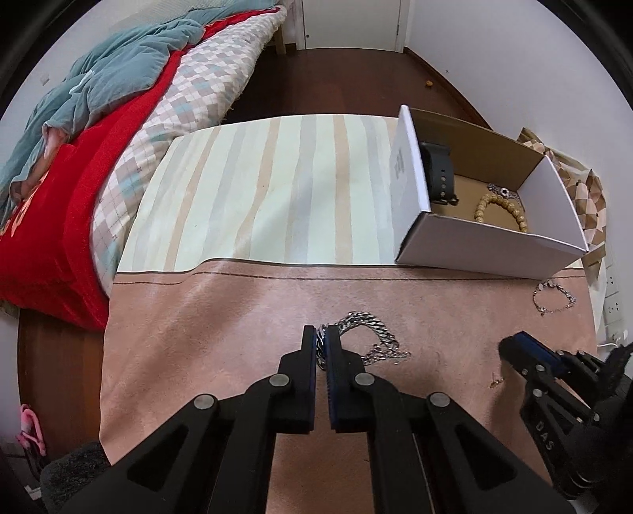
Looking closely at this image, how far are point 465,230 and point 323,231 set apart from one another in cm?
11.0

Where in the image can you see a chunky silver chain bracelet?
(372, 332)

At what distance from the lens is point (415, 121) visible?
0.17 metres

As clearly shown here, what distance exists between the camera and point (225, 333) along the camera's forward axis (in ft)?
0.54

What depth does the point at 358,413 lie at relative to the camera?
63 millimetres

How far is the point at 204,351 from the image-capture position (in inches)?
6.21

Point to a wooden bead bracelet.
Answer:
(503, 208)

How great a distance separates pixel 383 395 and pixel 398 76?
178.6cm

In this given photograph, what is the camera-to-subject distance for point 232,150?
9.61 inches

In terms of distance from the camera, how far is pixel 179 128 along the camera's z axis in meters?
0.27

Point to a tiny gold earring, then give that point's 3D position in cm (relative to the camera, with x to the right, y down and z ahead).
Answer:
(495,382), at (14.4, 9.3, 14.2)

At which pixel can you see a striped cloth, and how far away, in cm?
(276, 189), 21.1 cm

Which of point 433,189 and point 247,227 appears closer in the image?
point 433,189

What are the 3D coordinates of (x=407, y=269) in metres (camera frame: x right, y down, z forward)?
(0.070, 0.001, 0.183)

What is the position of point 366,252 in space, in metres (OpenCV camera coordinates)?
(0.038, -0.012, 0.189)

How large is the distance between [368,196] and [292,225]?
7.4 cm

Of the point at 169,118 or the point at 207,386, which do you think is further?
the point at 169,118

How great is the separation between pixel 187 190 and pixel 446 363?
11.39 inches

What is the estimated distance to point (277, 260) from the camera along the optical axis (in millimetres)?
185

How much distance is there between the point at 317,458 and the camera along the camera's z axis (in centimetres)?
13.0
